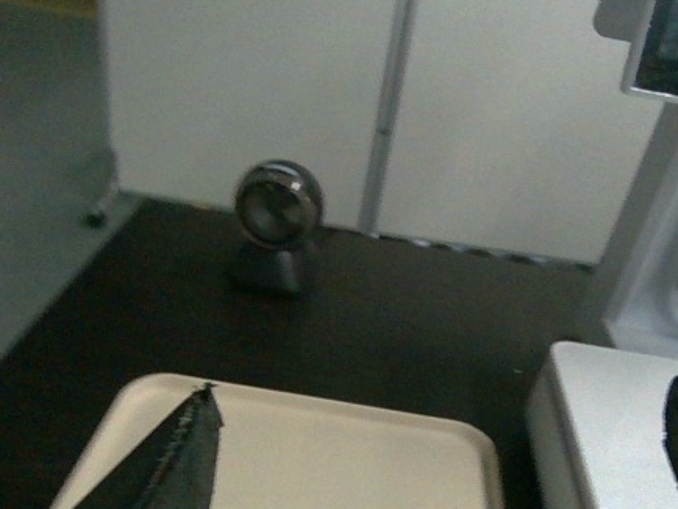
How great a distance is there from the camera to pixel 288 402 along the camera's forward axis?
1.720 feet

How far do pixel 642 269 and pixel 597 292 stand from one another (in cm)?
7.6

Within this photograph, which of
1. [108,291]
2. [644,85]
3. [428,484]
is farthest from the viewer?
[108,291]

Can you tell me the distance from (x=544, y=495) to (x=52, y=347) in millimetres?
426

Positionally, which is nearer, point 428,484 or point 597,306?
point 428,484

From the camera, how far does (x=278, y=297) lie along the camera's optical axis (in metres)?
0.658

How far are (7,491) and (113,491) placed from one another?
0.428 m

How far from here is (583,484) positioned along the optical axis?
38.3cm

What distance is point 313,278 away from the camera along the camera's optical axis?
0.684 metres

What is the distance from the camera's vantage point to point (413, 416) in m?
0.516

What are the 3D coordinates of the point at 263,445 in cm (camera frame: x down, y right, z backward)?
(14.9, -5.8, -48.8)

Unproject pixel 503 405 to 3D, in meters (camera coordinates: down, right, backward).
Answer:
(0.137, 0.150, -0.557)

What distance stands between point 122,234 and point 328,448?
374 mm

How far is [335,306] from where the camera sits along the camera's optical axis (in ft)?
2.156

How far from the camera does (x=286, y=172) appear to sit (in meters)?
0.622

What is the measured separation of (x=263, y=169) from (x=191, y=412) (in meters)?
0.542

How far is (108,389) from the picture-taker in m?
0.522

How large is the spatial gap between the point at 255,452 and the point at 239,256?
0.237 metres

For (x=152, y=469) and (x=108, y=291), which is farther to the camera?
(x=108, y=291)

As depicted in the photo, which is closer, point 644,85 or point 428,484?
point 644,85

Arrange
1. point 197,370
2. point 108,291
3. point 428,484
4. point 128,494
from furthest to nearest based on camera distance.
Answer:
point 108,291 → point 197,370 → point 428,484 → point 128,494

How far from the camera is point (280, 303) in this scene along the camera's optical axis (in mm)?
651

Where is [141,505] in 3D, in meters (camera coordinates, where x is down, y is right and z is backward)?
(0.030, -0.023, -0.075)
